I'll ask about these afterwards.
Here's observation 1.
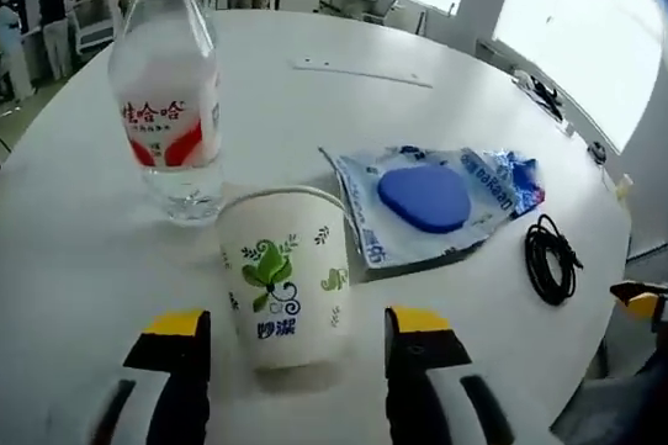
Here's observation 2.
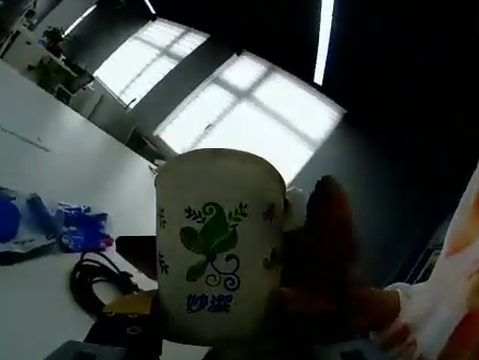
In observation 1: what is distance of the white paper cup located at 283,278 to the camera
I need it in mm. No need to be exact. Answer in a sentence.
I'd estimate 105 mm.
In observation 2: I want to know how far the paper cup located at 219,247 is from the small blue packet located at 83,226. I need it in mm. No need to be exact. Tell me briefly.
Just about 358 mm.
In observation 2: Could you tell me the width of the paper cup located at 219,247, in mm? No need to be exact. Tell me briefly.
57 mm or so.
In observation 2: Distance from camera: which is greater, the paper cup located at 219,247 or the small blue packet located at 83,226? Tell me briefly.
Farther: the small blue packet
